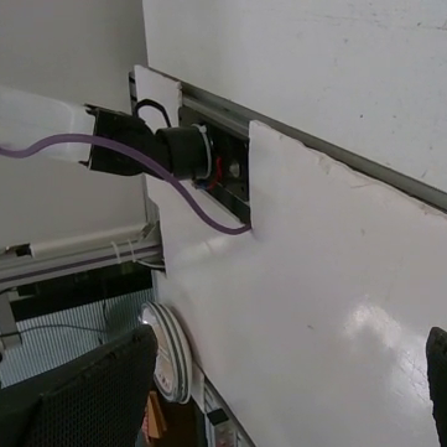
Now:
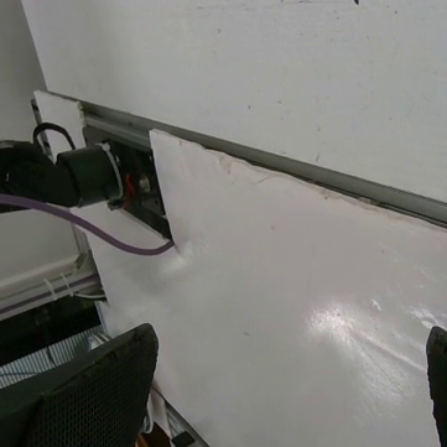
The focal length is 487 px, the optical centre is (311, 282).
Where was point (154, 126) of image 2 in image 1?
[255, 118]
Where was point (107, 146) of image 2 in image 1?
[203, 128]
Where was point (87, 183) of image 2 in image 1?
[179, 160]
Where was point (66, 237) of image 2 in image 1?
[137, 206]
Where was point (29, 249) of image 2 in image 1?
[102, 211]
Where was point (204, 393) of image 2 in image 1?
[250, 375]
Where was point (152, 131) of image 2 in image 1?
[253, 122]
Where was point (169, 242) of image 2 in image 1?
[245, 226]
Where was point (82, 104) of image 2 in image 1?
[182, 85]
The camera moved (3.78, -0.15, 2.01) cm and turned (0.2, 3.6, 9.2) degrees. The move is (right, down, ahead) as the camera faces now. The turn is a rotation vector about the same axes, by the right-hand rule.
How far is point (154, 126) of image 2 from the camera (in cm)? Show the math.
In image 1: (255, 118)
Lens distortion: small
Corrected for the turn = (255, 118) rotated by (-0.2, -3.6, -9.2) degrees = (198, 132)
Disparity in x = 198 − 154 = 44 px
Pixels from centre = 198 − 311 = -113 px
Depth = (focal length × move right − pixels from centre × move ahead) / disparity = (487 × 3.78 − (-113) × 2.01) / 44 = (1840.86 − (-227.13)) / 44 = 2067.99 / 44 = 47.0 cm
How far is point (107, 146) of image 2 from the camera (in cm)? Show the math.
In image 1: (203, 128)
Lens distortion: small
Corrected for the turn = (203, 128) rotated by (-0.2, -3.6, -9.2) degrees = (147, 149)
Disparity in x = 147 − 107 = 40 px
Pixels from centre = 147 − 311 = -164 px
Depth = (focal length × move right − pixels from centre × move ahead) / disparity = (487 × 3.78 − (-164) × 2.01) / 40 = (1840.86 − (-329.64)) / 40 = 2170.5 / 40 = 54.3 cm
